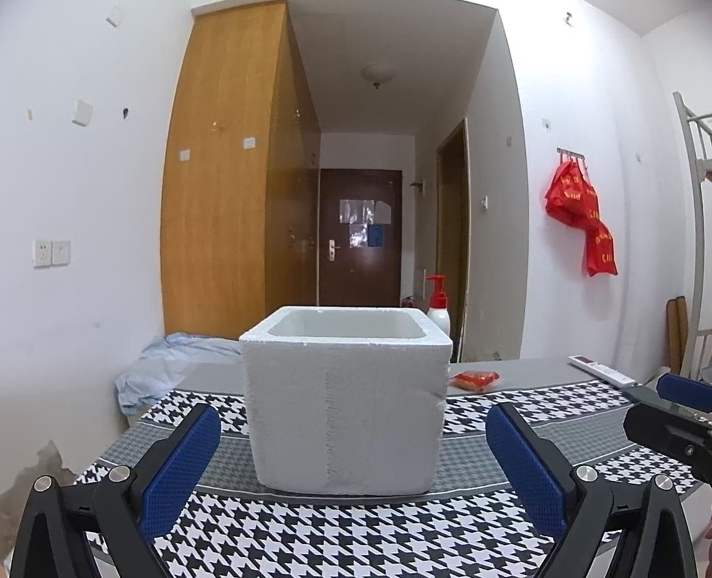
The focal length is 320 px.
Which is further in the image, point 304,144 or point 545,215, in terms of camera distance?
point 304,144

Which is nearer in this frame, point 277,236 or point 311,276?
point 277,236

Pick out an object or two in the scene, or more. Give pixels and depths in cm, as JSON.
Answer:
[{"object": "white foam box", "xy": [343, 396], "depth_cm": 25.2}, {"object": "houndstooth tablecloth", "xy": [349, 537], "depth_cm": 21.4}]

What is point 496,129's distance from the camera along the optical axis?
165.0 centimetres

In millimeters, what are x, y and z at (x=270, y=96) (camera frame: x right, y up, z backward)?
(-430, 989, -1389)

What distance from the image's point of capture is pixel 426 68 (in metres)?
2.16

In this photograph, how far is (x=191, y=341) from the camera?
1438mm

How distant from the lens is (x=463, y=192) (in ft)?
8.34

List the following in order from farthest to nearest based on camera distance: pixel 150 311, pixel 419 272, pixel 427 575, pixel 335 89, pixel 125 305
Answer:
pixel 419 272, pixel 335 89, pixel 150 311, pixel 125 305, pixel 427 575

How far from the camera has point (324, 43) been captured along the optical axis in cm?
187.6

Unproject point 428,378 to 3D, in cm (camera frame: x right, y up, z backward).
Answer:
(6.0, -7.3, -25.0)

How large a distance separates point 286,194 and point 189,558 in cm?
197.3

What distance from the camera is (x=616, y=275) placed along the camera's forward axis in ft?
4.40

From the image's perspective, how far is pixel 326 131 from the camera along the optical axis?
385.5 cm

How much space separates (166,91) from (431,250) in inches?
107.50

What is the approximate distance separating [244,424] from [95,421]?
1.02 metres

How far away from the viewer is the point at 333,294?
4059 mm

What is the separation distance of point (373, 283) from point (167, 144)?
3.03 metres
